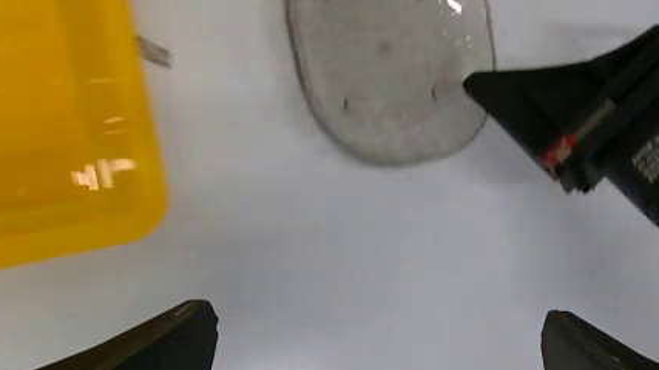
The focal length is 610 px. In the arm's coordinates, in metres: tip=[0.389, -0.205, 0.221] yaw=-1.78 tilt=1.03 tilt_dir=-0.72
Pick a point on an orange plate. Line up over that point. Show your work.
Orange plate: at (34, 156)
Spot straight below the gripper: (136, 270)
Gap right in the picture ≈ -0.045 m
Gap up in the picture ≈ 0.054 m
Picture right, in the arm's axes = (cos(yaw), sin(yaw)) = (cos(-1.78), sin(-1.78)) = (-0.208, -0.978)
Picture up, in the arm's axes = (-sin(yaw), cos(yaw)) = (0.978, -0.208)
Move = gap right × picture right + gap up × picture up = -0.045 × (-0.208, -0.978) + 0.054 × (0.978, -0.208) = (0.062, 0.033) m
New position = tip + move = (0.389, -0.205) + (0.062, 0.033) = (0.451, -0.172) m
Length of the move = √(0.062² + 0.033²) = 0.070 m
Lined up before moving (within 0.02 m)? 0.070 ≥ 0.02, so no
